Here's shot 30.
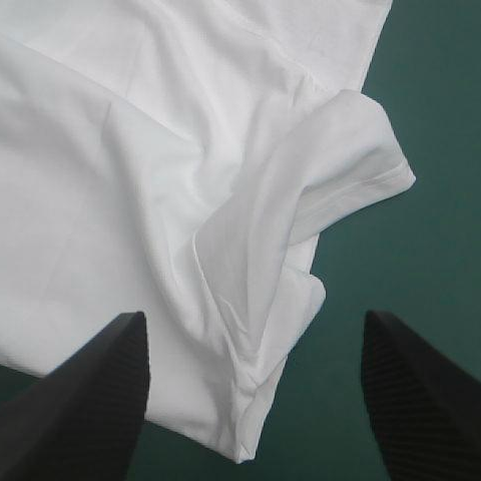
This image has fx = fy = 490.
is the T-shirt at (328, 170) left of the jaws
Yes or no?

no

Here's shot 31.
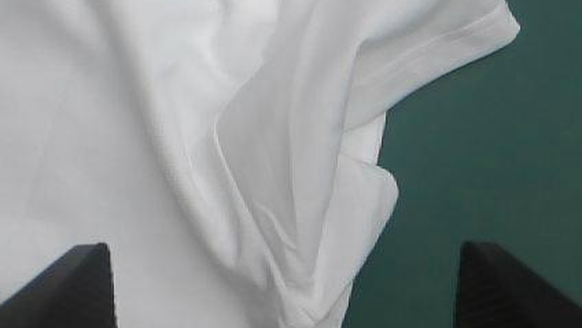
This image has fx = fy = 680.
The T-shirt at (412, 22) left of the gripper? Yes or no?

no

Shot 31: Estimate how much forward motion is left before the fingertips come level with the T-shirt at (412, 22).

about 192 mm

